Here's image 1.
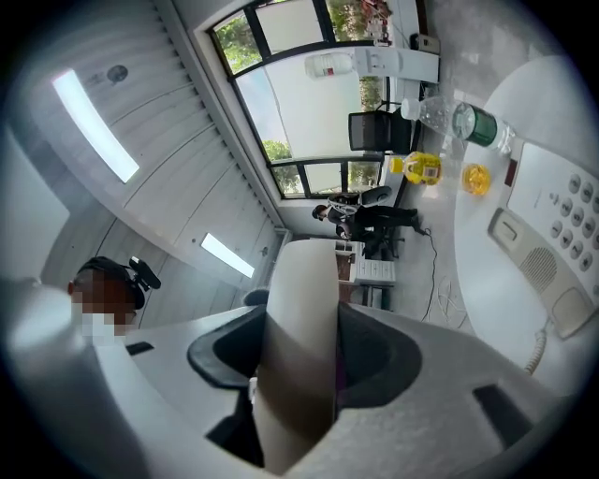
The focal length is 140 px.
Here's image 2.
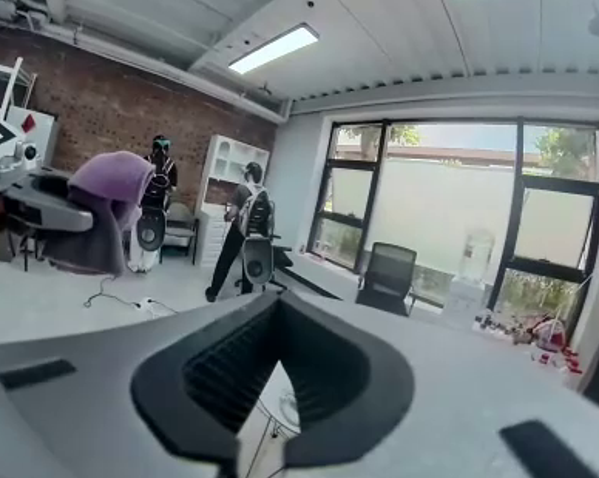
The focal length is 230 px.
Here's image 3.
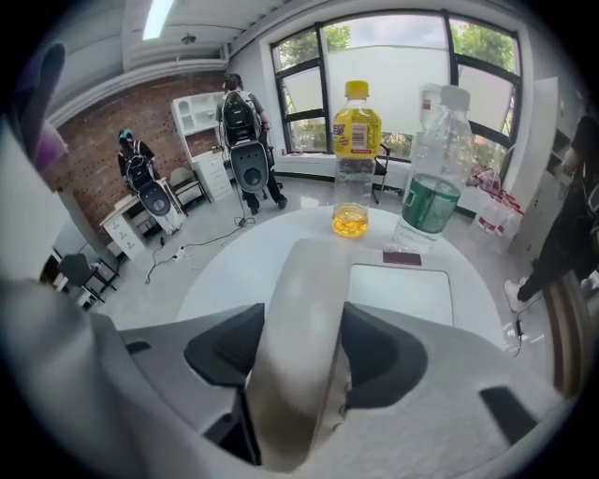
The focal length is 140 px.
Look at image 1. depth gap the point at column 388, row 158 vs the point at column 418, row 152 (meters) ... 1.6
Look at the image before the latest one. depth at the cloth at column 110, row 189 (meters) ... 0.2
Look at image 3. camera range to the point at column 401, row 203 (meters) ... 1.5
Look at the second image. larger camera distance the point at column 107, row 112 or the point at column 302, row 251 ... point at column 302, row 251
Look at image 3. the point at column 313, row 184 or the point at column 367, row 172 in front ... point at column 367, row 172
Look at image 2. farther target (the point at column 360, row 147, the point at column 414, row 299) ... point at column 360, row 147
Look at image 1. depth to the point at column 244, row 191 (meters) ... 2.6
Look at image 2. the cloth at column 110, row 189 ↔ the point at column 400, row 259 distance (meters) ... 2.7
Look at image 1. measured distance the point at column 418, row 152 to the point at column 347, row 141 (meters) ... 2.4
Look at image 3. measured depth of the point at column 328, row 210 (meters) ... 0.3
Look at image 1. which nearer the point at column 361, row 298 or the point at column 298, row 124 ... point at column 298, row 124
